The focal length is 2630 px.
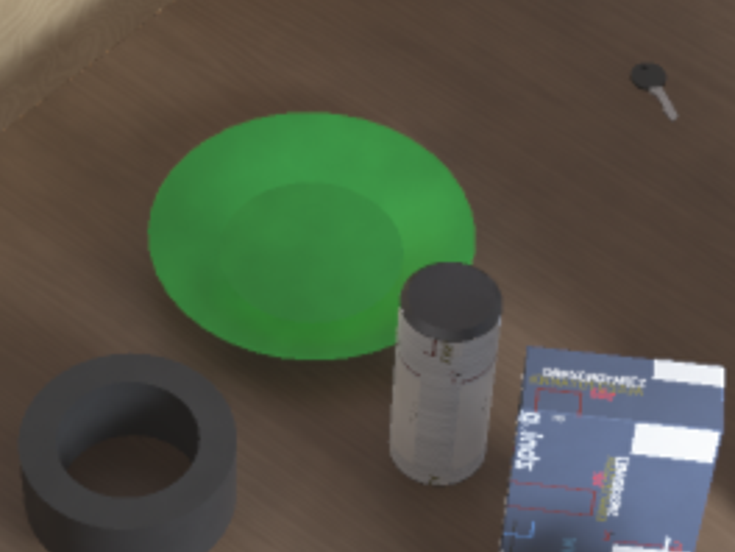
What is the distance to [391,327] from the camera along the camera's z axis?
148.2 cm

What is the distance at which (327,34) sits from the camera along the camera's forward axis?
5.421 feet

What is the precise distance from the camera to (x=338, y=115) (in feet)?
5.178

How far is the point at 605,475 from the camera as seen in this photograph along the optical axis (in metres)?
1.268

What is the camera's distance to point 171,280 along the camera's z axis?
4.899ft

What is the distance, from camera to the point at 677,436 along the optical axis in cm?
123.8

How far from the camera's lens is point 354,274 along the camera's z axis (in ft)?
4.992

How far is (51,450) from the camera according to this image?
1.379 metres
